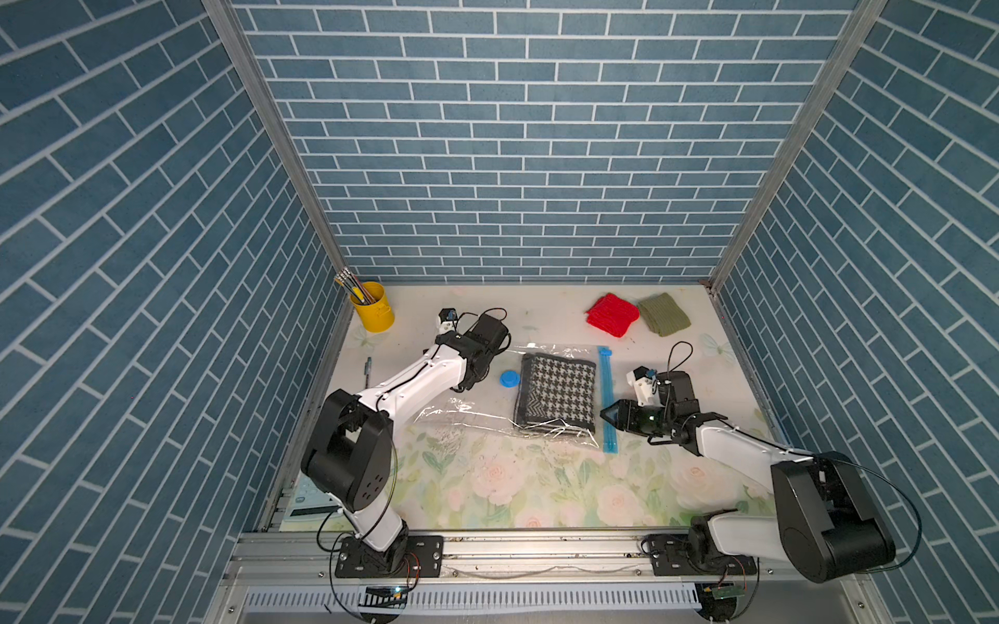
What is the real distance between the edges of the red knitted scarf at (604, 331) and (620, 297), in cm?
12.3
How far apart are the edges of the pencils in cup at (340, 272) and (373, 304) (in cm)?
11.6
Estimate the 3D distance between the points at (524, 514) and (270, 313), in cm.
71.4
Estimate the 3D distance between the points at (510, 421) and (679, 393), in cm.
37.5
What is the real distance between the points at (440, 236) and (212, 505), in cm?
79.6
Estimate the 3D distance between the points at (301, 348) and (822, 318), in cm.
123.8
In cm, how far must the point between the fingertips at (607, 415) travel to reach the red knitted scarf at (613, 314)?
31.4
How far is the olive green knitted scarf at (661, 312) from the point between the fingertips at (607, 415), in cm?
37.2
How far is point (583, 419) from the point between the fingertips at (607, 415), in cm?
6.1
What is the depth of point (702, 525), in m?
0.671
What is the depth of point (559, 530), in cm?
79.8
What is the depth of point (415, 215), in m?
1.069
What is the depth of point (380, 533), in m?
0.606
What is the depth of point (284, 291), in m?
0.925
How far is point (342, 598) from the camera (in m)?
0.710
